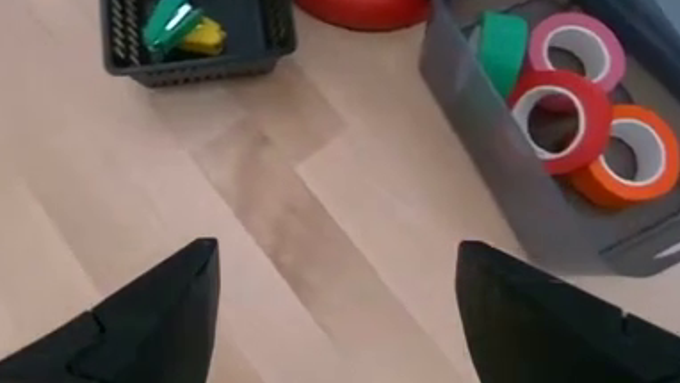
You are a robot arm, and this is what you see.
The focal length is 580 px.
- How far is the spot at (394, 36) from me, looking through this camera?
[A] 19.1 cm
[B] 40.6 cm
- [B] 40.6 cm
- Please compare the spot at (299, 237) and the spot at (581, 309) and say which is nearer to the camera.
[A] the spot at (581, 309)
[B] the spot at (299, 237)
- [A] the spot at (581, 309)
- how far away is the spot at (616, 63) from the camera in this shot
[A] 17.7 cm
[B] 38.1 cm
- [B] 38.1 cm
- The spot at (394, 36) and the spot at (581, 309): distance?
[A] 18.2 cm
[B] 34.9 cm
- [B] 34.9 cm
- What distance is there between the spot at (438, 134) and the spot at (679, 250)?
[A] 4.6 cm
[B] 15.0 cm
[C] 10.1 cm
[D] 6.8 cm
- [B] 15.0 cm
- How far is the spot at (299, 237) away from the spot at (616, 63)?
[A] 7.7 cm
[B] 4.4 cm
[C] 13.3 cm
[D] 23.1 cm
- [D] 23.1 cm
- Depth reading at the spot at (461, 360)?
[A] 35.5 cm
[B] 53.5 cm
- [A] 35.5 cm
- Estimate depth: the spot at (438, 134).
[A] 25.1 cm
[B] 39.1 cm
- [B] 39.1 cm
